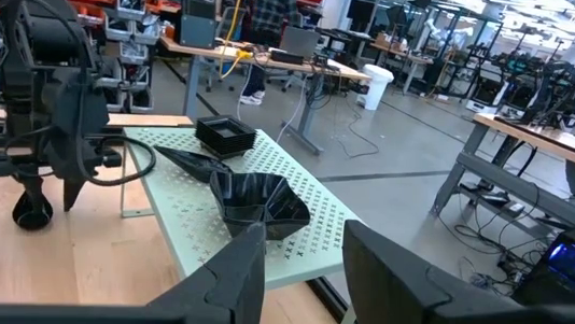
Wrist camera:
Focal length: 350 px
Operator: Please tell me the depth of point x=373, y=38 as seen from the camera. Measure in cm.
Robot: about 530.3cm
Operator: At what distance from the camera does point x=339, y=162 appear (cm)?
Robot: about 322.0cm
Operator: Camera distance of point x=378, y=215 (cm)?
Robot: about 253.7cm
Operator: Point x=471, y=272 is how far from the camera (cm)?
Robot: about 218.2cm
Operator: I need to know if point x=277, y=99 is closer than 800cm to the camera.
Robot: yep
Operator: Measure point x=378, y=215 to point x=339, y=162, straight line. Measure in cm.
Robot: about 80.5cm
